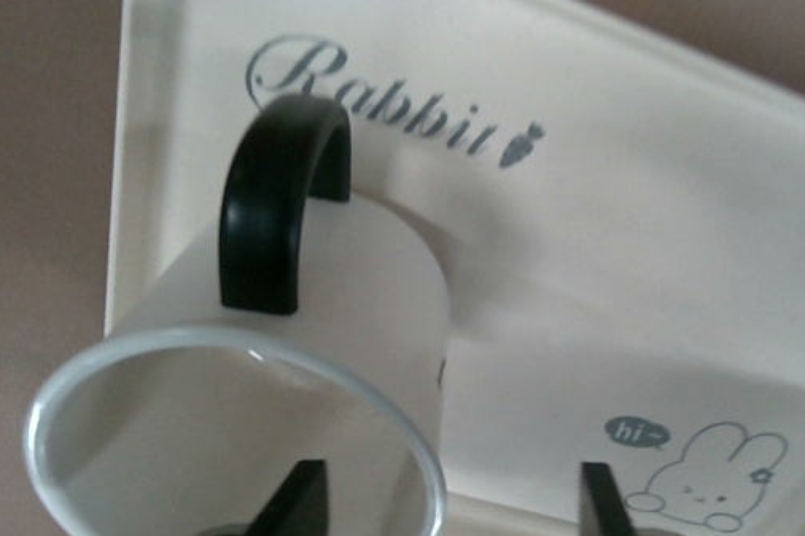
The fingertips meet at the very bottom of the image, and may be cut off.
1. Before grasping the cup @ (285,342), what lateral and vertical alignment move is needed?
Left: 30 mm; up: 53 mm
2. Along the approach axis only, how far from the fingertips to the tray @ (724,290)?
53 mm
3. For alignment with the tray, what lateral step should the arm take?
Right: 91 mm
4. What depth would a depth sensor at the camera report for the cup?
120 mm
